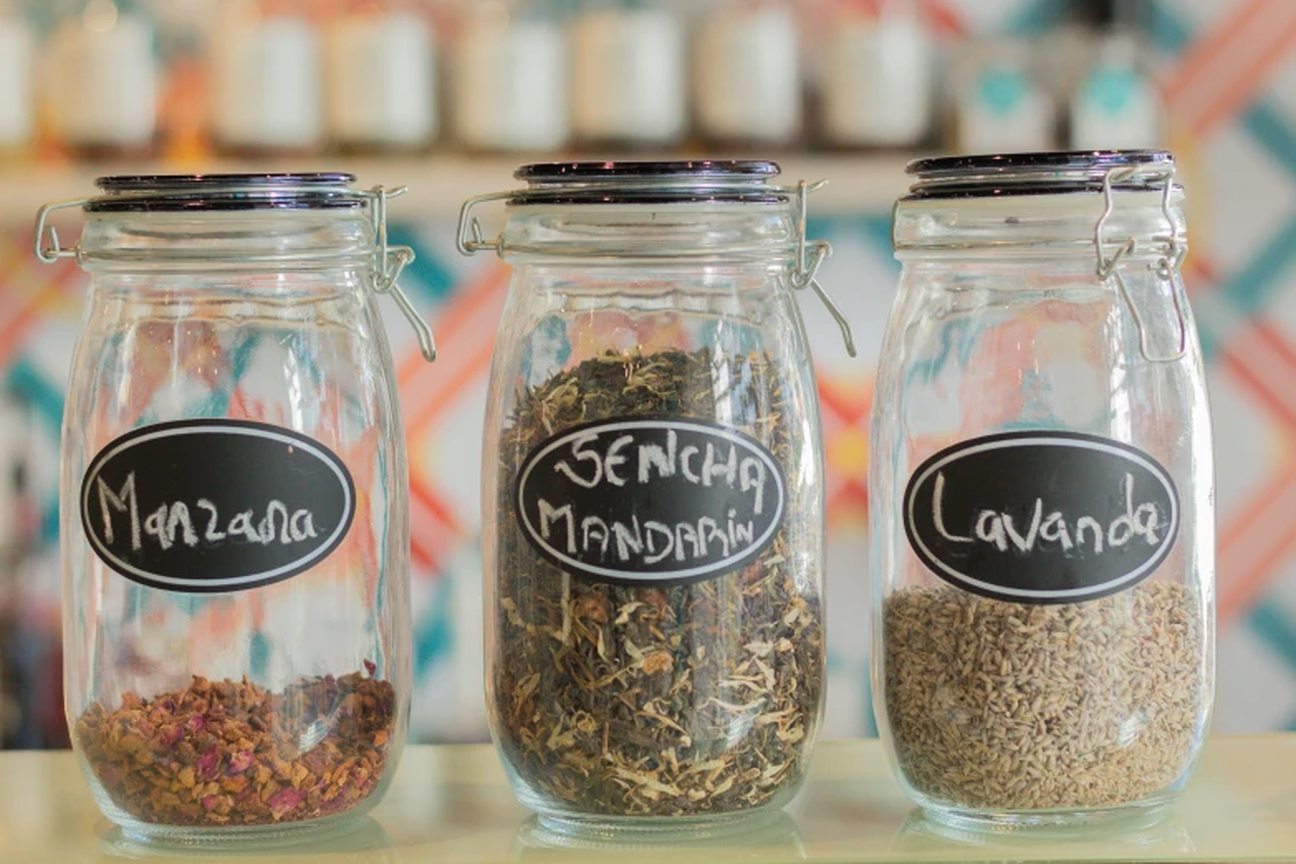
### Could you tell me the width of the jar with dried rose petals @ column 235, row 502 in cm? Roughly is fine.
11 centimetres.

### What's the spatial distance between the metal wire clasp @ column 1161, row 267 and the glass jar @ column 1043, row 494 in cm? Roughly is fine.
9 centimetres.

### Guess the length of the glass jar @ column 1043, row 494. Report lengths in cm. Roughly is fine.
21 centimetres.

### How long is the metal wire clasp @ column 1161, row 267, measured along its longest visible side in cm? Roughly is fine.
7 centimetres.

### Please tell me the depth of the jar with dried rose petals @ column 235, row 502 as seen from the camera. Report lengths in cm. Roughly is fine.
79 centimetres.

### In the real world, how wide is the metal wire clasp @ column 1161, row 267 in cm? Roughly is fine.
3 centimetres.

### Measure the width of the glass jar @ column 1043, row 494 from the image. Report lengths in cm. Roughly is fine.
11 centimetres.

